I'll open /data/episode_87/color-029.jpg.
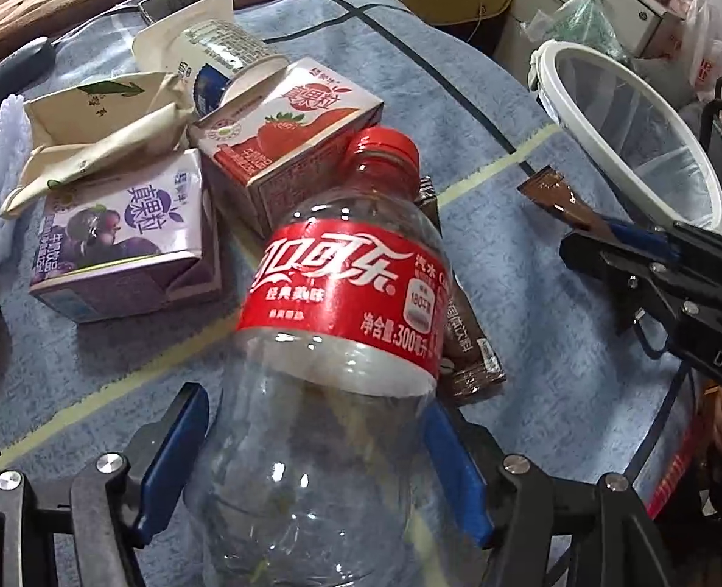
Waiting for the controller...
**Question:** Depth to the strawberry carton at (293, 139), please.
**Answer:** 13.1 cm

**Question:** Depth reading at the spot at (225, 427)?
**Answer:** 8.7 cm

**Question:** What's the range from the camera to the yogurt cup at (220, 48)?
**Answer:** 13.6 cm

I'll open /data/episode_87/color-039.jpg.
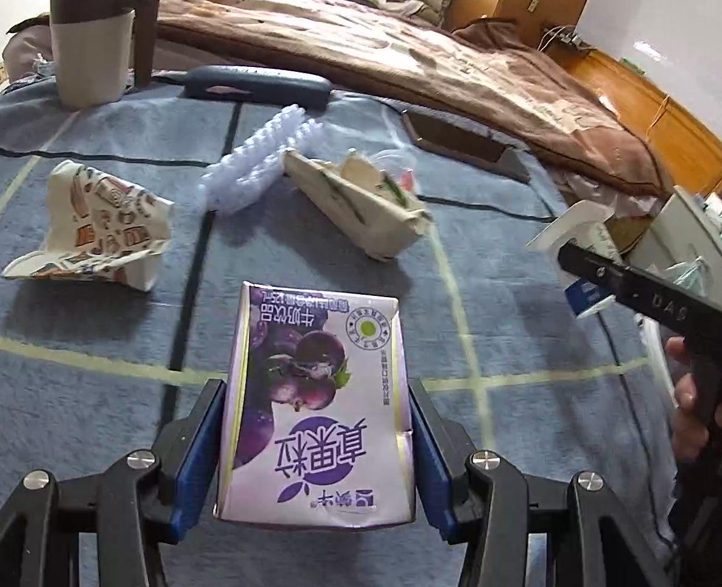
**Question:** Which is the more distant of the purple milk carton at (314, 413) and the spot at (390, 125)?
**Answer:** the spot at (390, 125)

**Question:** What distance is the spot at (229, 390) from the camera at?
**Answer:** 9.1 cm

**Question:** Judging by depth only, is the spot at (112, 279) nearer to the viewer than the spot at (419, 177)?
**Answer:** yep

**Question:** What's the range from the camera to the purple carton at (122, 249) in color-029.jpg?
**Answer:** 10.6 cm

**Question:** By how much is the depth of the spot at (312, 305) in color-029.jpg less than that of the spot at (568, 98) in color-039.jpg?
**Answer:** 107.0 cm

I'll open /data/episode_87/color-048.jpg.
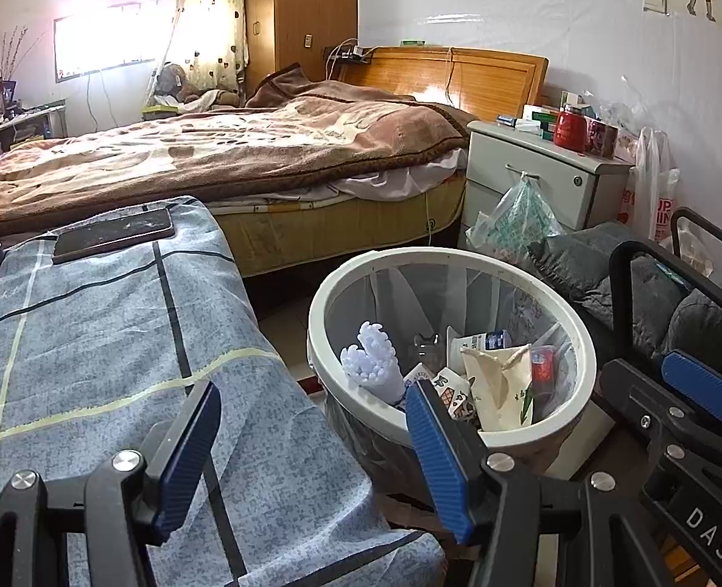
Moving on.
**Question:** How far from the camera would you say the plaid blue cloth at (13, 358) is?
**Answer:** 20.4 cm

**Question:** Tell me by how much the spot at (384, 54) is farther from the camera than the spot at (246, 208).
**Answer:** 91.5 cm

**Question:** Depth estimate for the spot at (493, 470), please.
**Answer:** 7.6 cm

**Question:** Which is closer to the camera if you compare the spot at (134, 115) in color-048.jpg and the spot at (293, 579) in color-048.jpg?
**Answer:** the spot at (293, 579) in color-048.jpg

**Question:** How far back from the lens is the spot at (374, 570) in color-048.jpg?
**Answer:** 11.8 cm

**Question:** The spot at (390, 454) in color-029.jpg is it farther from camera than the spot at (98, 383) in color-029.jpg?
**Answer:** nope

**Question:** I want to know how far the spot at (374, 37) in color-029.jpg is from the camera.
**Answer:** 21.8 cm

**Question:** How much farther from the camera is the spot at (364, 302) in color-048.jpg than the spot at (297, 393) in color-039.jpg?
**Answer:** 26.5 cm

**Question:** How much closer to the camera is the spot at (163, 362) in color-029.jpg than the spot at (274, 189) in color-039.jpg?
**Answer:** 11.5 cm

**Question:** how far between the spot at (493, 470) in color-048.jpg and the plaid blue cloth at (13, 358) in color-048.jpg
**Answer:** 33.6 cm

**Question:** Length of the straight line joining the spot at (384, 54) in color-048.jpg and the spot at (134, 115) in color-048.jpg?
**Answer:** 182.2 cm

